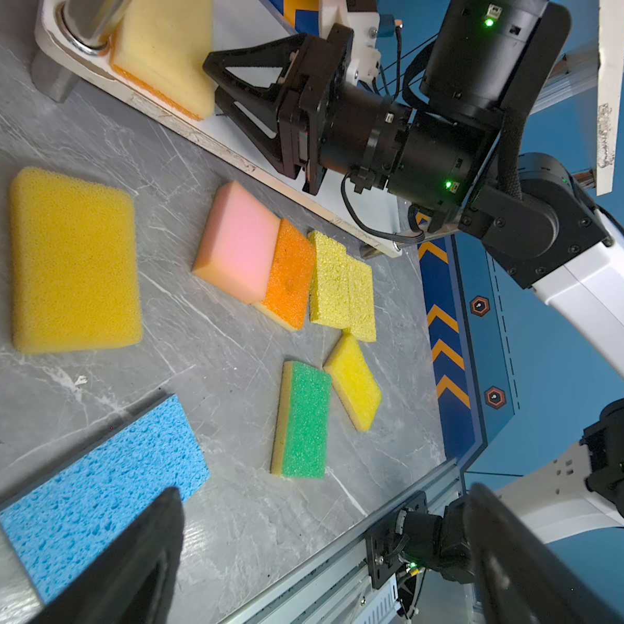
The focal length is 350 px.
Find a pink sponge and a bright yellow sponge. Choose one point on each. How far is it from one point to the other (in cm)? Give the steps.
Pink sponge: at (232, 263), depth ~ 33.9 cm
Bright yellow sponge: at (329, 282), depth ~ 49.1 cm
Gap in the image plane ~ 9.6 cm
Depth gap = 49.1 - 33.9 = 15.2 cm
Distance = sqrt(gap in the image plane**2 + depth gap**2) = sqrt(9.6**2 + 15.2**2) = 18.0 cm
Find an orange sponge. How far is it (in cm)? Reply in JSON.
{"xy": [284, 304], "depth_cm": 40.4}
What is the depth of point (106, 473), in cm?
24.1
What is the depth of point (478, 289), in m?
0.829
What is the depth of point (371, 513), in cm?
50.7
